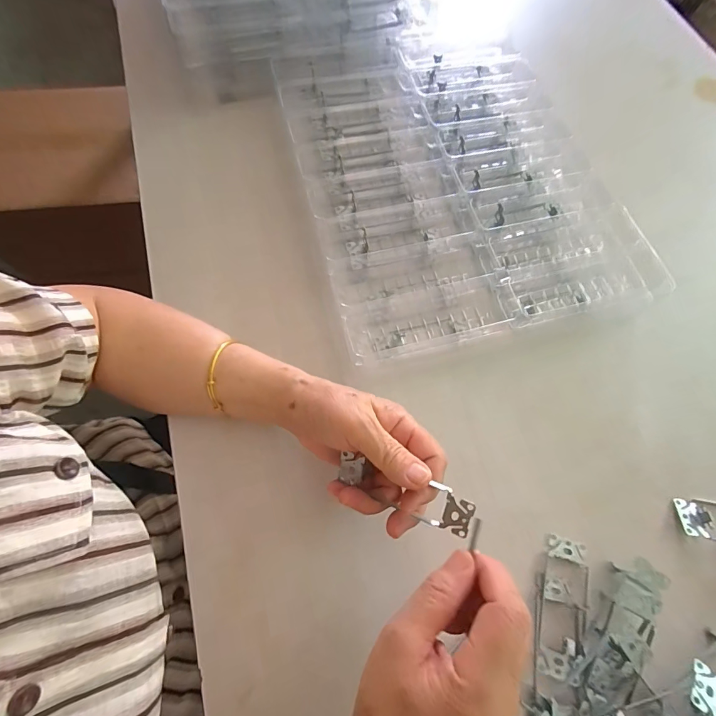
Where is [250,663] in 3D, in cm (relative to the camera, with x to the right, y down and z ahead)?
(-8.7, 24.7, 31.0)

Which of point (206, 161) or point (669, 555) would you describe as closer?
point (669, 555)

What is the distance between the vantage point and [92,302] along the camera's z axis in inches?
13.05

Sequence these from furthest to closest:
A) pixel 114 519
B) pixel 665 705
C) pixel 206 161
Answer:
pixel 206 161
pixel 665 705
pixel 114 519

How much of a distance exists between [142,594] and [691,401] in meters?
0.514

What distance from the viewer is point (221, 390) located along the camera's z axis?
33.1 centimetres

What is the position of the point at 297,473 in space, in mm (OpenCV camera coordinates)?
(-58, 111, 368)

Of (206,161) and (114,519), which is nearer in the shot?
(114,519)

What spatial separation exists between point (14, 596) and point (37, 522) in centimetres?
3.3

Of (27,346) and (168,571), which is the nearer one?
(27,346)

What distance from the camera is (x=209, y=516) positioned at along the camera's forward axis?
13.80 inches

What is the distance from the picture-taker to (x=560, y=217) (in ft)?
1.419

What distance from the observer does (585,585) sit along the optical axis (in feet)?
1.089

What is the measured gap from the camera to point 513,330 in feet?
1.324

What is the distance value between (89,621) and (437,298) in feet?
1.181

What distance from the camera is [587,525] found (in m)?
0.353

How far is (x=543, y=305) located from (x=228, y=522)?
1.252 feet

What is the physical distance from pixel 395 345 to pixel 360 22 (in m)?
0.427

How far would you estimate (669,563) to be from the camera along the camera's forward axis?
0.340 metres

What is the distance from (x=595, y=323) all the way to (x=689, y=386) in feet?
0.377

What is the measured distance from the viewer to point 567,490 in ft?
1.192

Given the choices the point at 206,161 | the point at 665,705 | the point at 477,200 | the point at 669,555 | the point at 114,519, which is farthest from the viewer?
the point at 206,161

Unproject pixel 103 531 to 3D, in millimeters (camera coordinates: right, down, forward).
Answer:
(-153, 104, 230)
